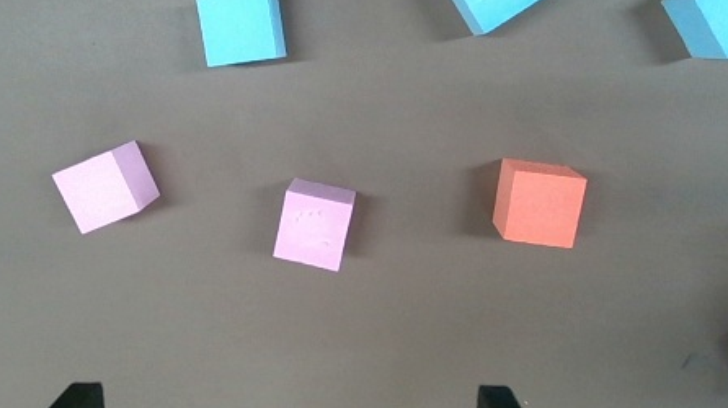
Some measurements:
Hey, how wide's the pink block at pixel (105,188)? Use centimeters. My estimate is 7.9cm.
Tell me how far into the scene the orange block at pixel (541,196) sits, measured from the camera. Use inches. About 21.0in from the camera.
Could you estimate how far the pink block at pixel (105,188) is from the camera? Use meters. Depth: 0.562m.
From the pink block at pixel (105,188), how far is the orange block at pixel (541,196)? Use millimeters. roughly 379mm
